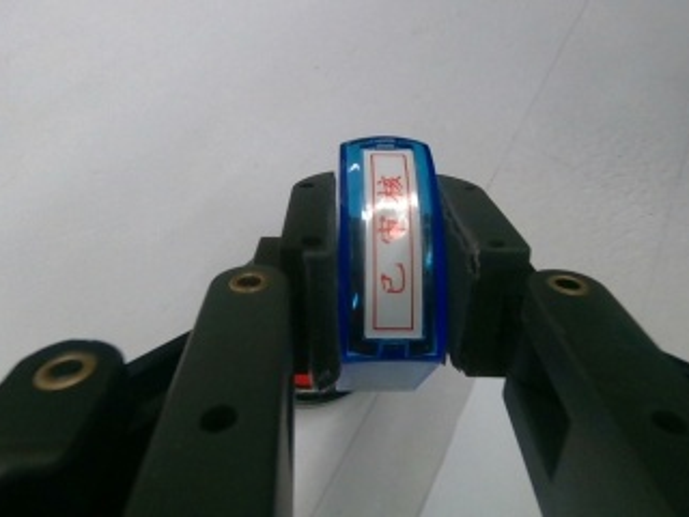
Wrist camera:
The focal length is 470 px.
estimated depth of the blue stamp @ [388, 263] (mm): 99
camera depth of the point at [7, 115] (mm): 234
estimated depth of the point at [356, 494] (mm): 170
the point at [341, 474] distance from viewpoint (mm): 173
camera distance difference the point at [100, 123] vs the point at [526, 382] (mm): 156
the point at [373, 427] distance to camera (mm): 182
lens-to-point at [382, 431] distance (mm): 181
